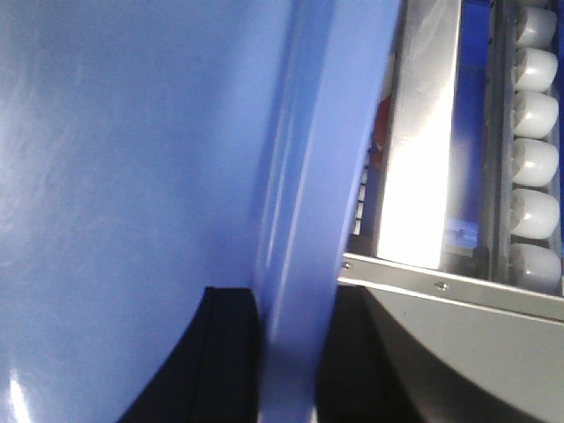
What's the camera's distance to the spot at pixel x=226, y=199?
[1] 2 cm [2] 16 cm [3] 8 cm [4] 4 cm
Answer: [2]
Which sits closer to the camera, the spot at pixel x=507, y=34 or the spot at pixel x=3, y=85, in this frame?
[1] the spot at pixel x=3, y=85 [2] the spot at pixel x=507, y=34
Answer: [1]
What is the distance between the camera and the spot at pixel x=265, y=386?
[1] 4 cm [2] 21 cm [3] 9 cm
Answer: [3]
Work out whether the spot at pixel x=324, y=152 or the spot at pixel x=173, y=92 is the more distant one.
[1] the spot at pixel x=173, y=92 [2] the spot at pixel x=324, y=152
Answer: [1]
